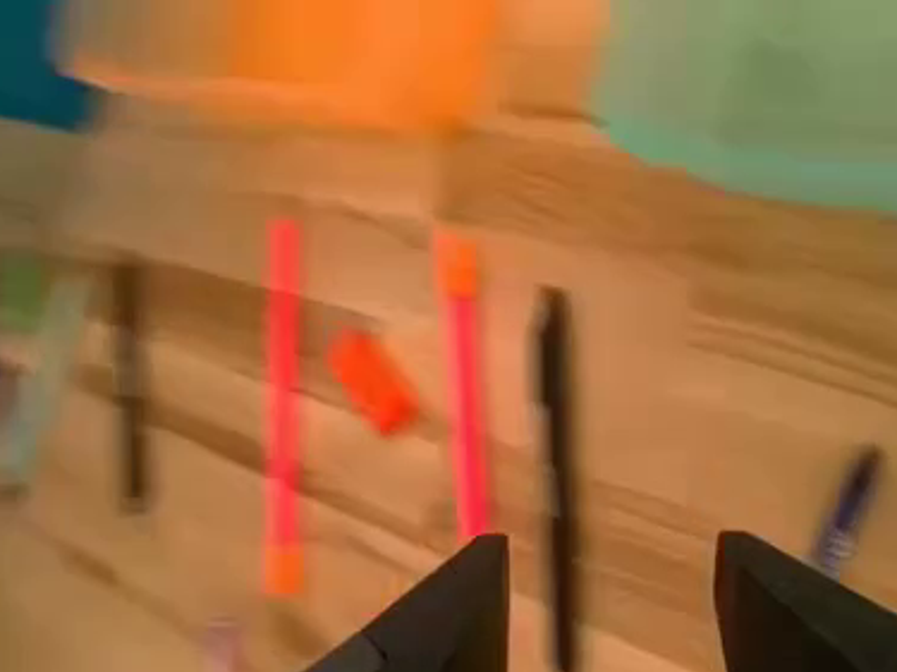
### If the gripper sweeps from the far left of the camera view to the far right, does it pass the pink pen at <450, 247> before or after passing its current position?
Before

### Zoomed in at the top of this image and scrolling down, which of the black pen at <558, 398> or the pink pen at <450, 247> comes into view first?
The pink pen

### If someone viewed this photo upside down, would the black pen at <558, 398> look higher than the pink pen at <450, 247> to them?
Yes

